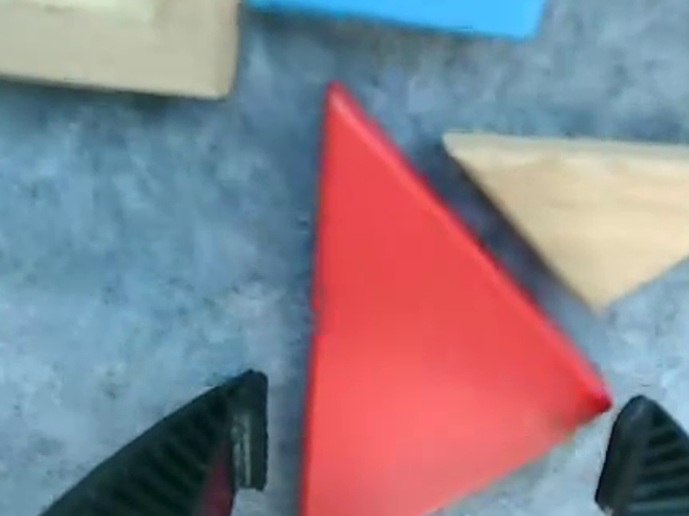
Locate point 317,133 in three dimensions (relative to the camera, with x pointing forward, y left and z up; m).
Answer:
(0.099, 0.004, 0.017)

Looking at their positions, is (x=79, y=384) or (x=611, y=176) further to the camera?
(x=79, y=384)

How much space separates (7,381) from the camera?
119mm

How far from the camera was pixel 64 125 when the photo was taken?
9.8 centimetres

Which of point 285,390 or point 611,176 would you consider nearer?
point 611,176

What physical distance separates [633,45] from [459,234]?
32 millimetres

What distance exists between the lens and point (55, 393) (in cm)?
12.0

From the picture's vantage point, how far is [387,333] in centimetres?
10.1

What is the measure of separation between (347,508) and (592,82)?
73 millimetres

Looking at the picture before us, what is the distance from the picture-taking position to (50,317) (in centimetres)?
11.3

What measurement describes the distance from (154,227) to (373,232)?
0.111ft

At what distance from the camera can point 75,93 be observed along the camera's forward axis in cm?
9.6

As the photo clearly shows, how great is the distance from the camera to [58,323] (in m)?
0.113

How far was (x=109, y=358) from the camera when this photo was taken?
117 millimetres

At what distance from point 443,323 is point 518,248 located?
18 mm

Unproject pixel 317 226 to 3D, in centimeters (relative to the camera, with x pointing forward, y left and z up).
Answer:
(9.6, 0.4, 0.4)

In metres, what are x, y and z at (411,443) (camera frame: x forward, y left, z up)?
(0.110, -0.010, -0.028)

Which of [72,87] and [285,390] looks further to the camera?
[285,390]

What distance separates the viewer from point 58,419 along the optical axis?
0.403ft

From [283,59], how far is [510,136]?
32 millimetres
